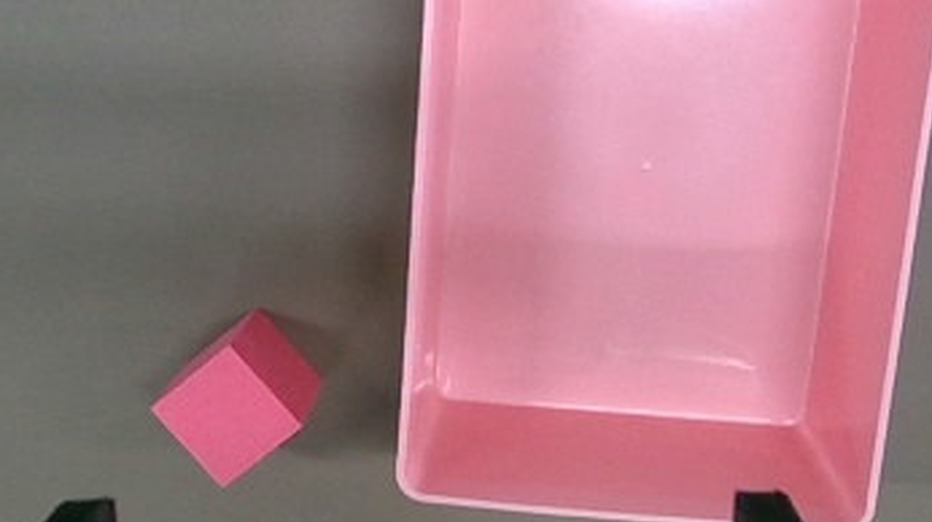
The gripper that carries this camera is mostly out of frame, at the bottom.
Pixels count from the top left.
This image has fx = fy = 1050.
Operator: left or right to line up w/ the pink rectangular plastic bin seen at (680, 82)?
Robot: Right.
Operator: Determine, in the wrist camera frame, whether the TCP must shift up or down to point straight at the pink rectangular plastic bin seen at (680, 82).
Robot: Up.
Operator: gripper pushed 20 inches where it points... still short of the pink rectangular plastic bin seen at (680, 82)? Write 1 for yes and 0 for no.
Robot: 0
